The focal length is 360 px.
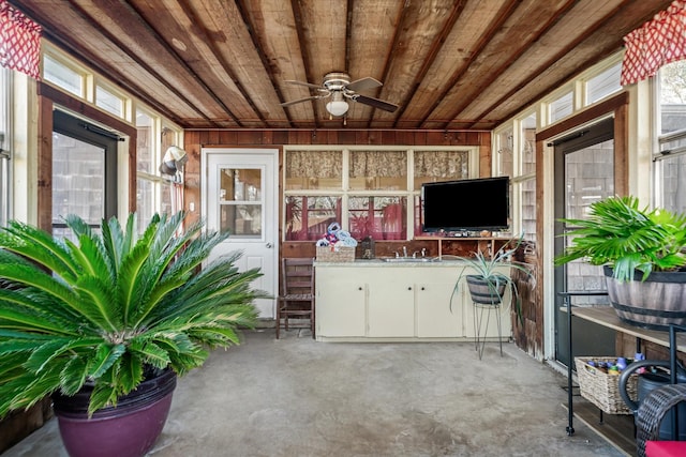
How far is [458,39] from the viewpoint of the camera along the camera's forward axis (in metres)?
2.36

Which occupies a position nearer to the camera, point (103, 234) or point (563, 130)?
point (103, 234)

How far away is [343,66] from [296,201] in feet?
6.92

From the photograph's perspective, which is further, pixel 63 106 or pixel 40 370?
pixel 63 106

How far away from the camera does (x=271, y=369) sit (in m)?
3.06

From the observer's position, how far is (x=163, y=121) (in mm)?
3963

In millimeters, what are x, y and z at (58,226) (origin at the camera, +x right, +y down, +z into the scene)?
(-1986, -15, 2527)

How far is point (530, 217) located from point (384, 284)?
5.37ft

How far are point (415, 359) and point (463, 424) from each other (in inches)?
42.9

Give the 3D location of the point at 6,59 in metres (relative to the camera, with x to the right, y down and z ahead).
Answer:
(-1.80, -0.91, 1.94)

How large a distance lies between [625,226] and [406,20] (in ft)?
5.26

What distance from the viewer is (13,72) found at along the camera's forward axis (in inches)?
84.5

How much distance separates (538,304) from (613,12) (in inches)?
91.8

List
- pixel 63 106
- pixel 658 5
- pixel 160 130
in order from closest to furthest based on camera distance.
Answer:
1. pixel 658 5
2. pixel 63 106
3. pixel 160 130

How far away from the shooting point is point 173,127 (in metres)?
4.19

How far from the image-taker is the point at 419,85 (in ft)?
10.2

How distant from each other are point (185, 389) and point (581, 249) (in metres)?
2.75

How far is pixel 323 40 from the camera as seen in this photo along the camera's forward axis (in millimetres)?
2346

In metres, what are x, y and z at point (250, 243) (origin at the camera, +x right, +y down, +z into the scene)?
(-1.15, 0.19, 4.48)

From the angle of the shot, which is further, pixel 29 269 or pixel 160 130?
pixel 160 130

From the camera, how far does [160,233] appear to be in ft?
7.10

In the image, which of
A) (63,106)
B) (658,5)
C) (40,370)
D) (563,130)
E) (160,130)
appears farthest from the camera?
(160,130)

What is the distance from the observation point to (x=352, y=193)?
14.7ft
